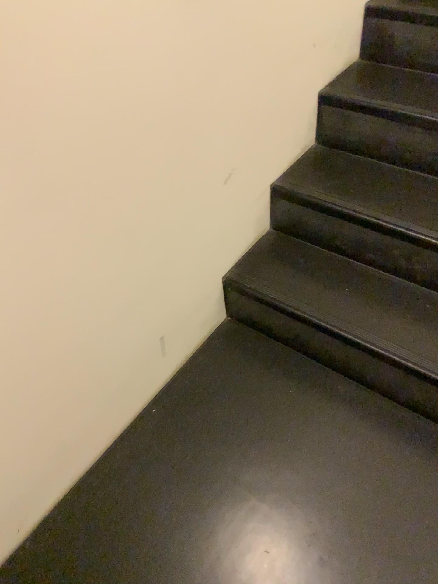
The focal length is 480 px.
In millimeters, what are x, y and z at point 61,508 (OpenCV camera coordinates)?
(-382, 545, 1180)

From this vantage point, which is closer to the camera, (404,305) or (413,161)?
(404,305)

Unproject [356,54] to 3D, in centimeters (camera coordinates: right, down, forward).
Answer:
(45, -75, 157)

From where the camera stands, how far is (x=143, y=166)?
38.5 inches

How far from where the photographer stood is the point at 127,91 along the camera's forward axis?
0.86m

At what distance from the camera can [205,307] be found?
1.45 m

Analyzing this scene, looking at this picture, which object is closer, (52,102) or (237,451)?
(52,102)

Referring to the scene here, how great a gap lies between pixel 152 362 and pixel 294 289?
448mm

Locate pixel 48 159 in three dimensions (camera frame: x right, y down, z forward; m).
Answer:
(-0.28, -0.20, 0.78)

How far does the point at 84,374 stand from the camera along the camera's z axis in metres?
1.09

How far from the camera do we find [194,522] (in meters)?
1.14

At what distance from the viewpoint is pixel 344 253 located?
145cm

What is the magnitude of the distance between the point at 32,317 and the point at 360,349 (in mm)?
813

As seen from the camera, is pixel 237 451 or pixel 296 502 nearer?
pixel 296 502

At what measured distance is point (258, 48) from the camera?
1128mm

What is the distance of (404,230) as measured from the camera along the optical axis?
1278 millimetres

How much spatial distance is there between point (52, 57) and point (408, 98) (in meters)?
1.12

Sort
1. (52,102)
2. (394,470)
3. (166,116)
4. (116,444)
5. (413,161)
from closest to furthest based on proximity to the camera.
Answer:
(52,102) < (166,116) < (394,470) < (116,444) < (413,161)

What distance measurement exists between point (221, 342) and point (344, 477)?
1.72 feet

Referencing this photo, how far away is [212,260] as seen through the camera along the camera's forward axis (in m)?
1.37

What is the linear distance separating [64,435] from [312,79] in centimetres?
118

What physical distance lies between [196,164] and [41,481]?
2.67 ft

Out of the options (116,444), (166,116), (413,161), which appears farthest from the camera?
(413,161)
